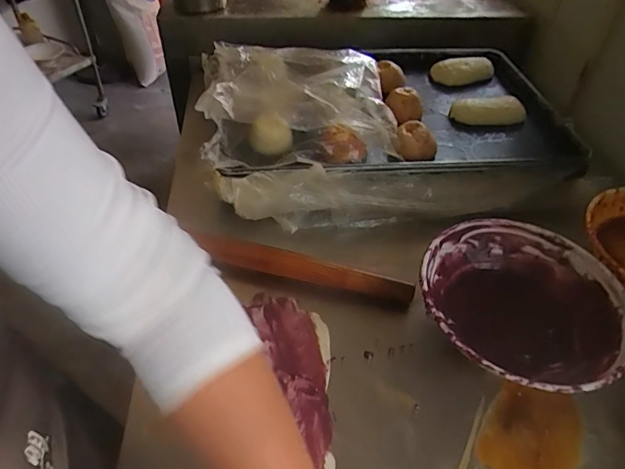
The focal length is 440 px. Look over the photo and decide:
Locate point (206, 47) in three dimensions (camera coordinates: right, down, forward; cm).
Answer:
(-22.0, -38.7, 90.9)

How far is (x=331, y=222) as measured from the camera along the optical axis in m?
0.630

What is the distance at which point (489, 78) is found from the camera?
0.882m

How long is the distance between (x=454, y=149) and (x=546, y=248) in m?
0.250

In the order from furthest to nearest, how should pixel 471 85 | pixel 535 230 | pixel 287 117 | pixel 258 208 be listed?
pixel 471 85
pixel 287 117
pixel 258 208
pixel 535 230

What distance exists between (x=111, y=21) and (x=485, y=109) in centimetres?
190.7

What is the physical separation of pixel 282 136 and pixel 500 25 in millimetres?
611

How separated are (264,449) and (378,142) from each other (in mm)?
491

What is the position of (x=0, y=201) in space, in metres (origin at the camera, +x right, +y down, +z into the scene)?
(-0.151, -0.016, 0.212)

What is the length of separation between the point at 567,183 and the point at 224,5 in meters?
0.754

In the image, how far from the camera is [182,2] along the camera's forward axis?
91.0 centimetres

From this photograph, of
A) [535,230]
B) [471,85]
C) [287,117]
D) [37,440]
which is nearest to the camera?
[37,440]

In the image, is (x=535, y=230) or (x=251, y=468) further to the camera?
(x=535, y=230)

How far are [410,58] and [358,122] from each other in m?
0.294

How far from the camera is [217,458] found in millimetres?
279

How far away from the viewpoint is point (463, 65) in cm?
87.9

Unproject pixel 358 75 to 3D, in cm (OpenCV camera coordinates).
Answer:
(7.5, -25.7, 70.9)

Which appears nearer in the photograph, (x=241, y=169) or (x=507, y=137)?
(x=241, y=169)

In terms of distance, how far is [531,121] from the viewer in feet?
2.556

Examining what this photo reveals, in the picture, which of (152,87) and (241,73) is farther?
(152,87)

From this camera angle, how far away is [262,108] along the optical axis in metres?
0.733

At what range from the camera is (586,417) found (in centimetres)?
45.9

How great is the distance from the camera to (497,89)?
33.63 inches
